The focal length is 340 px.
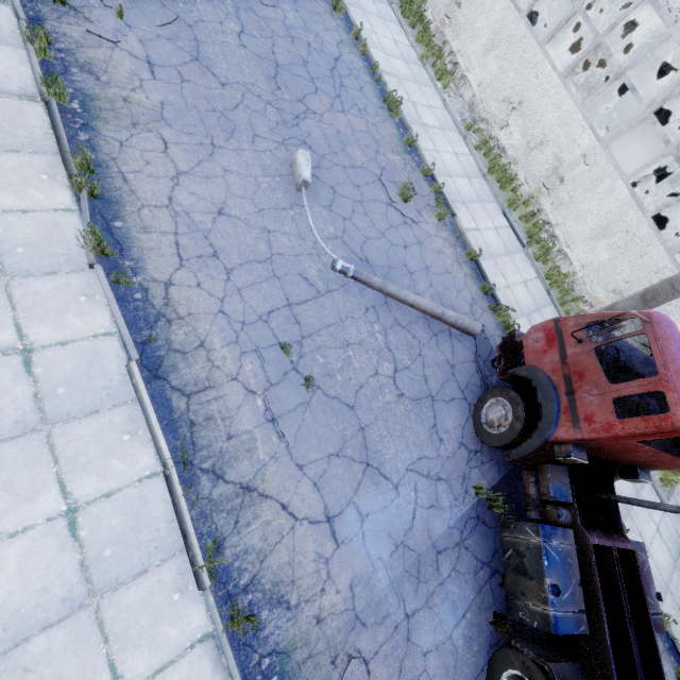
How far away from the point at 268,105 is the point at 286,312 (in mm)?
5252

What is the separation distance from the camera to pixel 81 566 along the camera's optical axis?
376 cm

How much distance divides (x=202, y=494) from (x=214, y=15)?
1040 centimetres

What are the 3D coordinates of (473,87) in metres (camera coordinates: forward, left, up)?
(13.34, -5.23, 9.90)

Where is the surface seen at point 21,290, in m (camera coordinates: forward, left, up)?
(4.36, 4.08, 0.63)

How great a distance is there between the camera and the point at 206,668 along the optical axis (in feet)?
12.9

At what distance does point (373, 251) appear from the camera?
311 inches

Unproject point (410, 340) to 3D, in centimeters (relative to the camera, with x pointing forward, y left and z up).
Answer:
(748, -156, -1)

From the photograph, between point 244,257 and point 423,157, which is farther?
point 423,157

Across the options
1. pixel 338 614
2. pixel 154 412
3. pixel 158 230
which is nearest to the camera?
pixel 154 412

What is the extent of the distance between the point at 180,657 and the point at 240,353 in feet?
12.4

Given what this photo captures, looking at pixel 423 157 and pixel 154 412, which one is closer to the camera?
pixel 154 412

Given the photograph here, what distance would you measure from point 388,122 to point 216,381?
30.8 feet

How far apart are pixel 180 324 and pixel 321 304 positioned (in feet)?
8.43

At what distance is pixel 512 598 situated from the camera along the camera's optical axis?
17.6 ft

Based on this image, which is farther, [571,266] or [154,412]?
[571,266]

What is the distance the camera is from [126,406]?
4484 millimetres

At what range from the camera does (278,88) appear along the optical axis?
27.1 feet

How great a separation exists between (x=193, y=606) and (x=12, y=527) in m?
2.17

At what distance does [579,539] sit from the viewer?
18.4 ft

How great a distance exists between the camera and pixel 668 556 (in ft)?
31.2

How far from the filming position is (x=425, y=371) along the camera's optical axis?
7.38 meters

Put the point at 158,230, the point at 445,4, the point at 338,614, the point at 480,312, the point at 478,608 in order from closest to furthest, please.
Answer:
the point at 338,614
the point at 158,230
the point at 478,608
the point at 480,312
the point at 445,4
